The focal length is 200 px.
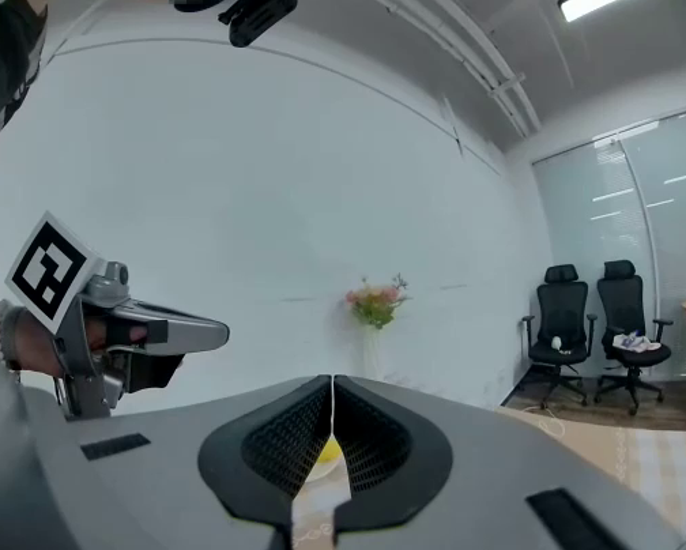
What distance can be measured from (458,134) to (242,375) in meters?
1.920

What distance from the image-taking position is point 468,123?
145.9 centimetres

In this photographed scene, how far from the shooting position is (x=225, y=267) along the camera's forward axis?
19.96 inches

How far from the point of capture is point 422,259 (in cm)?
87.5

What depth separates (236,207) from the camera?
20.96 inches

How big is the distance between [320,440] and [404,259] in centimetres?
79.3

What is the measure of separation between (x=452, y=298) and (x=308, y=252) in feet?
2.502

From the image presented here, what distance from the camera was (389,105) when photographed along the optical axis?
918mm

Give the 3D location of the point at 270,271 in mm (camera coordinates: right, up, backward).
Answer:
(-208, 10, -567)

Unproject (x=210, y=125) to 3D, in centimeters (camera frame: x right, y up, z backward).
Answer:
(-41.9, 47.3, -49.7)

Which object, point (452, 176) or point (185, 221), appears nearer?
point (185, 221)

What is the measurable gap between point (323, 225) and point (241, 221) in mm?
255

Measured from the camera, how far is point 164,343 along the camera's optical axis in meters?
0.121

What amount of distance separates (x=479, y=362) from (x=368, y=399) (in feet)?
4.539

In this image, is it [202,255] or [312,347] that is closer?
[202,255]

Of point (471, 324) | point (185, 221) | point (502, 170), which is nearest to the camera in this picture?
point (185, 221)

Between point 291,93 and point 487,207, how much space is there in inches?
58.07

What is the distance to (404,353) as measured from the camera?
77.7 centimetres

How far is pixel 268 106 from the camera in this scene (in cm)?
59.7

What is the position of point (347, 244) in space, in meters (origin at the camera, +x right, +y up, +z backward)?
(0.016, 0.105, -0.698)

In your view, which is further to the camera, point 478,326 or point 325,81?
point 478,326

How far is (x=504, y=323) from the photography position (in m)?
1.293

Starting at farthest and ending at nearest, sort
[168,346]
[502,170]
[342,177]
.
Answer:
[502,170], [342,177], [168,346]
